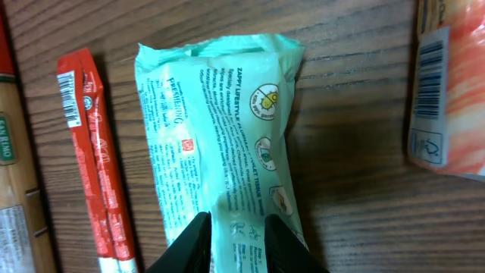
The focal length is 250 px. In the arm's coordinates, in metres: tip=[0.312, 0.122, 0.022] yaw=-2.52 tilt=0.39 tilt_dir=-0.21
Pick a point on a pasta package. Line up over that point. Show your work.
Pasta package: pixel (447, 131)
Spot straight below the gripper: (242, 221)
Offset right in the image ≈ 0.068 m
Offset up in the image ≈ 0.038 m
Image right, in the arm's axes = (cos(yaw), sin(yaw)) = (cos(-2.52), sin(-2.52)) = (-0.813, -0.582)
Image up, in the arm's axes = (-sin(yaw), cos(yaw)) = (0.582, -0.813)
Move = offset right * image right + offset up * image up = 0.068 * (-0.813, -0.582) + 0.038 * (0.582, -0.813) = (-0.033, -0.070) m
Target = tip + move = (0.312, 0.122) + (-0.033, -0.070) = (0.279, 0.052) m
Distance to move = sqrt((-0.033)^2 + (-0.070)^2) = 0.077 m
Lined up to begin with (within 0.02 m)? 0.077 >= 0.02, so no
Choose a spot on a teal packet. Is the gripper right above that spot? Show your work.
Teal packet: pixel (216, 83)
Spot straight below the gripper: (242, 221)
Offset right in the image ≈ -0.013 m
Offset up in the image ≈ 0.055 m
Image right, in the arm's axes = (cos(yaw), sin(yaw)) = (cos(-2.52), sin(-2.52)) = (-0.813, -0.582)
Image up, in the arm's axes = (-sin(yaw), cos(yaw)) = (0.582, -0.813)
Move = offset right * image right + offset up * image up = -0.013 * (-0.813, -0.582) + 0.055 * (0.582, -0.813) = (0.043, -0.037) m
Target = tip + move = (0.312, 0.122) + (0.043, -0.037) = (0.355, 0.085) m
Distance to move = sqrt(0.043^2 + (-0.037)^2) = 0.057 m
Lined up (within 0.02 m)? 0.057 >= 0.02, so no
